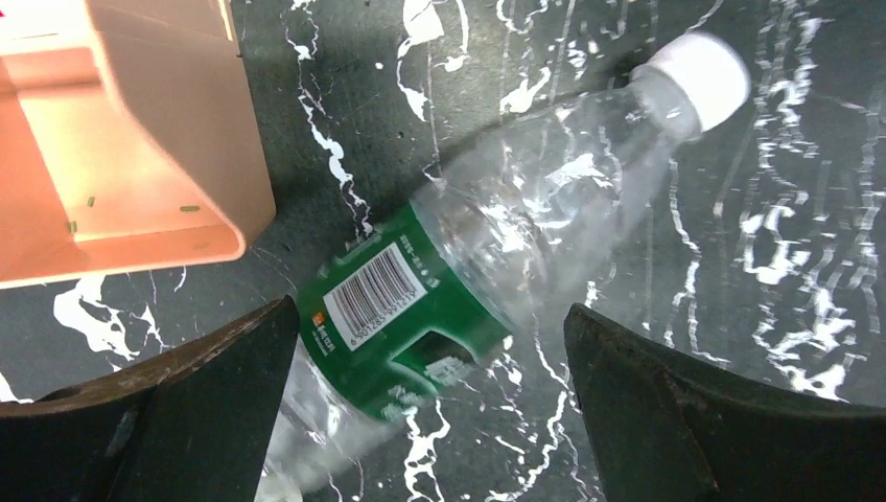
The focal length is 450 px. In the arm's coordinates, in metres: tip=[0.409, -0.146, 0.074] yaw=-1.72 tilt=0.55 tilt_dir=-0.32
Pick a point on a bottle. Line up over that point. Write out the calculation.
Bottle: pixel (484, 256)
Spot straight below the gripper: (428, 312)
Error right in the image ≈ 0.019 m
Error up in the image ≈ 0.018 m
Image right, in the arm's axes = (cos(yaw), sin(yaw)) = (cos(-1.72), sin(-1.72)) = (-0.149, -0.989)
Image up, in the arm's axes = (-sin(yaw), cos(yaw)) = (0.989, -0.149)
Move = error right × image right + error up × image up = 0.019 × (-0.149, -0.989) + 0.018 × (0.989, -0.149) = (0.015, -0.021) m
Target = tip + move = (0.409, -0.146) + (0.015, -0.021) = (0.424, -0.167) m
Distance to move = √(0.015² + (-0.021)²) = 0.026 m
Lined up to begin with (within 0.02 m)? 0.026 ≥ 0.02, so no
